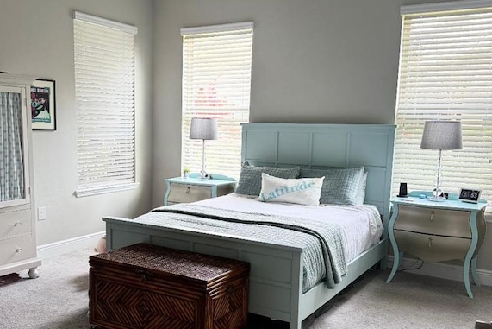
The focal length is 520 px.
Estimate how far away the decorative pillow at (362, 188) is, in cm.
478.1
